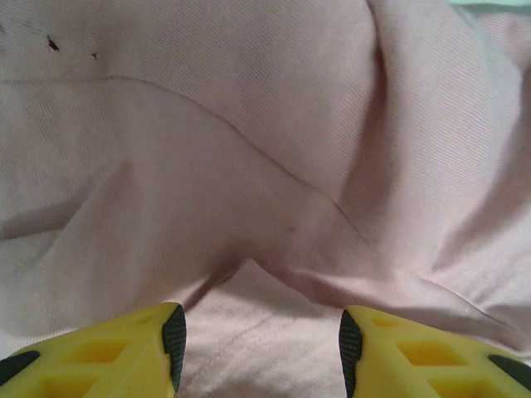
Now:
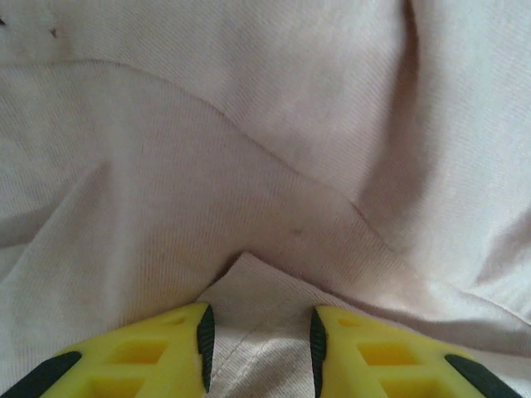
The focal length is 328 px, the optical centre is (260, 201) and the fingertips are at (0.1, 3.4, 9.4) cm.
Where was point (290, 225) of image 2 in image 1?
[286, 221]
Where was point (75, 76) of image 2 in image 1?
[107, 90]
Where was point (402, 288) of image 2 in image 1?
[374, 274]
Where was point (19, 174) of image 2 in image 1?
[52, 170]
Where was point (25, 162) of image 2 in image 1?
[58, 160]
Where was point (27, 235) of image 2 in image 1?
[55, 223]
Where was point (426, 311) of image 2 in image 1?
[392, 296]
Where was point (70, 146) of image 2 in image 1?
[98, 148]
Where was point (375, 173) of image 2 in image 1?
[353, 178]
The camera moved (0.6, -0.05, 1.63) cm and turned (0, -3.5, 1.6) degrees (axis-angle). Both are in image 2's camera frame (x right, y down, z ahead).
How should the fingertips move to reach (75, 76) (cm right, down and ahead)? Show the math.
Same point in image 1: (107, 90)
Lens distortion: small
Corrected for the turn = (107, 90) rotated by (0, 3.5, -1.6) degrees = (128, 97)
Disparity in x = 128 − 75 = 53 px
Pixels from centre = 128 − 260 = -132 px
Depth = (focal length × move right − pixels from centre × move ahead) ÷ disparity = (328 × 0.6 − (-132) × 1.63) ÷ 53 = (196.8 − (-215.16)) ÷ 53 = 411.96 ÷ 53 = 7.8 cm
Right of the camera = (x − centre x) × depth ÷ focal length = (75 − 260) × 7.8 ÷ 328 = -4.4 cm
Down from the camera = (y − centre y) × depth ÷ focal length = (76 − 201) × 7.8 ÷ 328 = -3.0 cm
From the fingertips = (right, down, depth) − fingertips = (-4.4, -3.0, 7.8) − (0.1, 3.4, 9.4) = (-4.5, -6.4, -1.6) cm
Between the fingers? no
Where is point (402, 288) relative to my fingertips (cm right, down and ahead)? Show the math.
Same point in image 1: (374, 274)
Lens distortion: small
Corrected for the turn = (374, 274) rotated by (0, 3.5, -1.6) degrees = (399, 272)
Disparity in y = 272 − 288 = -16 px
Pixels from centre = 272 − 201 = 71 px
Depth = (focal length × move down − pixels from centre × move ahead) ÷ disparity = (328 × (-0.05) − 71 × 1.63) ÷ (-16) = (-16.4 − 115.73) ÷ (-16) = -132.13 ÷ (-16) = 8.3 cm
Right of the camera = (x − centre x) × depth ÷ focal length = (402 − 260) × 8.3 ÷ 328 = 3.6 cm
Down from the camera = (y − centre y) × depth ÷ focal length = (288 − 201) × 8.3 ÷ 328 = 2.2 cm
From the fingertips = (right, down, depth) − fingertips = (3.6, 2.2, 8.3) − (0.1, 3.4, 9.4) = (3.5, -1.2, -1.1) cm
Between the fingers? maybe
